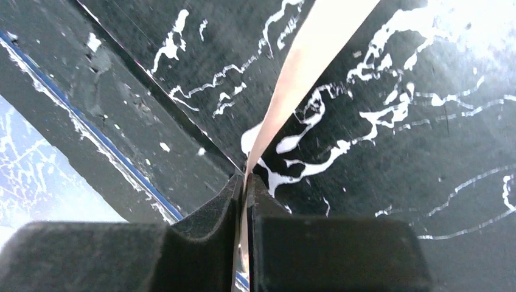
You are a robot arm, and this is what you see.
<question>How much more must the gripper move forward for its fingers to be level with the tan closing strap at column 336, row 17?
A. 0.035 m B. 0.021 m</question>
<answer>B. 0.021 m</answer>
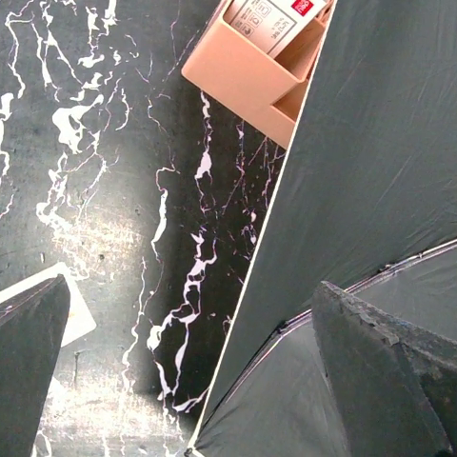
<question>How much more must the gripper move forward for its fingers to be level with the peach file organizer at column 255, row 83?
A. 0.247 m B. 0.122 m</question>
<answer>A. 0.247 m</answer>
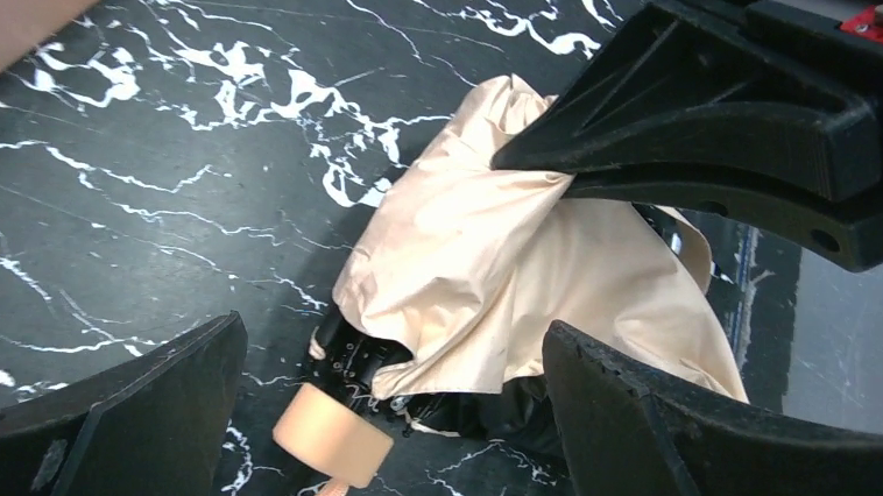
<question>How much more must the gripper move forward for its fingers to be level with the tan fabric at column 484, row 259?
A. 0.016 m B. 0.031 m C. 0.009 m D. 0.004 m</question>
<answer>B. 0.031 m</answer>
